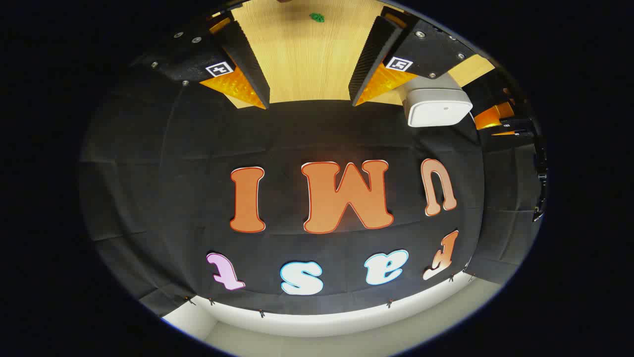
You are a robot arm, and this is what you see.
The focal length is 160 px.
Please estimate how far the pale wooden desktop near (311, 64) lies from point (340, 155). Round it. approx. 17 inches
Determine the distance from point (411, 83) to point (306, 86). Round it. approx. 17 inches
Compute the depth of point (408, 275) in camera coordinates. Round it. approx. 21 inches
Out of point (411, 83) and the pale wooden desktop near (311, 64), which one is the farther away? the pale wooden desktop near (311, 64)
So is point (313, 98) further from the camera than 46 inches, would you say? nope
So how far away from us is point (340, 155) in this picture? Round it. approx. 25 inches
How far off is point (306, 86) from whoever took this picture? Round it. approx. 23 inches
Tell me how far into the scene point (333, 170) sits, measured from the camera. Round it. approx. 24 inches
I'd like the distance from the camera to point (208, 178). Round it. approx. 25 inches
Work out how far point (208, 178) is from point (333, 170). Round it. approx. 23 inches
